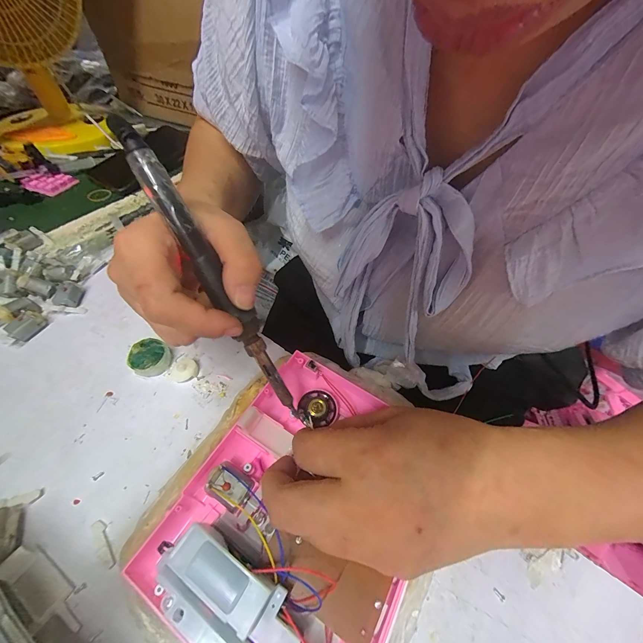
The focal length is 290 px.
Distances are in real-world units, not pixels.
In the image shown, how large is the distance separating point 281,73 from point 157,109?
1.825ft

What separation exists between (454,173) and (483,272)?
0.064 metres

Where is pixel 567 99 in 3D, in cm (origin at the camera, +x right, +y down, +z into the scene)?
(11.1, -10.0, 13.3)

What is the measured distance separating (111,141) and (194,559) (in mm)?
642

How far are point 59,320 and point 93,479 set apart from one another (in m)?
0.174

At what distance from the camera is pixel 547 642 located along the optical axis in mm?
177

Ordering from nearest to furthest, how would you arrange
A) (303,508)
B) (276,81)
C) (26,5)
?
(303,508)
(276,81)
(26,5)

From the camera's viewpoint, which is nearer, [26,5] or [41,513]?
[41,513]

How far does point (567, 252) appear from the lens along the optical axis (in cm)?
16.3

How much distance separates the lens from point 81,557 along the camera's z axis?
19.0 centimetres

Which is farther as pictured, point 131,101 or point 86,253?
point 131,101

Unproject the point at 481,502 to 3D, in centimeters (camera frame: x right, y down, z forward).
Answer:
(7.3, 8.2, 13.4)

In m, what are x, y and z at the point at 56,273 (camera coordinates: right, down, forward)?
(-0.282, -0.051, 0.314)

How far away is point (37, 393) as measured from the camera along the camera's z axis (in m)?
0.254

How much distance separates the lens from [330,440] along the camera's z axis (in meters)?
0.151

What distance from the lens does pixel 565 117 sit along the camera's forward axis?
5.31 inches

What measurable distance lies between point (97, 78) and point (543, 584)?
99.7 cm

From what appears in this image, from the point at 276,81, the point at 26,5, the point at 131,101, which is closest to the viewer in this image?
the point at 276,81

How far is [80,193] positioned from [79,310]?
255 mm

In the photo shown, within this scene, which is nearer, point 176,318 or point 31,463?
point 176,318

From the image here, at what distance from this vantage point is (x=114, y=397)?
0.254m

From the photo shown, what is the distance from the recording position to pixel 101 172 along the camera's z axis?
1.537 feet

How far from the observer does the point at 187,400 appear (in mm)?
256
